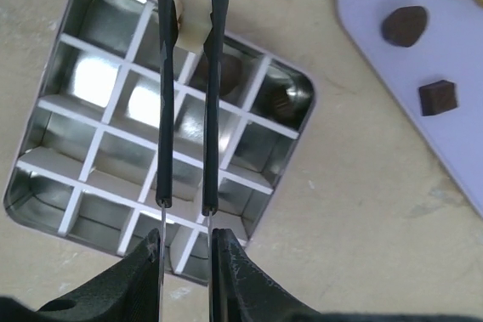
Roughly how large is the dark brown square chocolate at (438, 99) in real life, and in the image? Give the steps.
Real size: about 2.7 cm
Opposite edges: (436, 82), (440, 113)
Apparent size = sqrt((440 - 436)^2 + (113 - 82)^2) = 31 px
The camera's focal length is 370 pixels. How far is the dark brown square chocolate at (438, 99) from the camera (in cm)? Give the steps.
Depth = focal length * real size / apparent size = 370 * 2.7 / 31 = 32.2 cm
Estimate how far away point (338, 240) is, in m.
0.354
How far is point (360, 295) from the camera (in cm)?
37.3
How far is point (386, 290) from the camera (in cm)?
37.4
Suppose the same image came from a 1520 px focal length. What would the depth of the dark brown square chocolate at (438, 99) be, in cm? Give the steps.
Depth = focal length * real size / apparent size = 1520 * 2.7 / 31 = 132.4 cm
